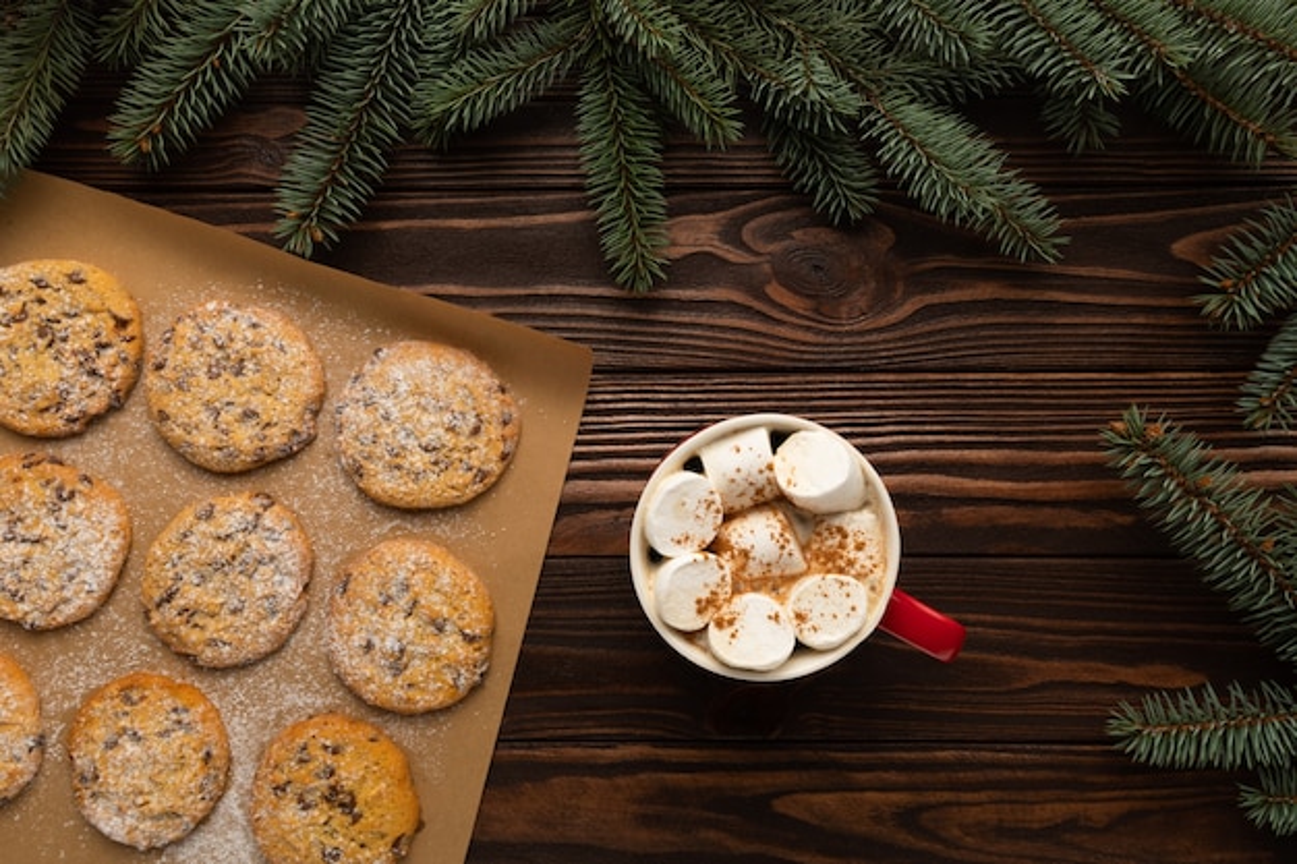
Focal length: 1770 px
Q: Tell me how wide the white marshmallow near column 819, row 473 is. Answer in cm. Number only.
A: 2.7
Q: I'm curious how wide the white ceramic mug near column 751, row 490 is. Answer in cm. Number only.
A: 9.0
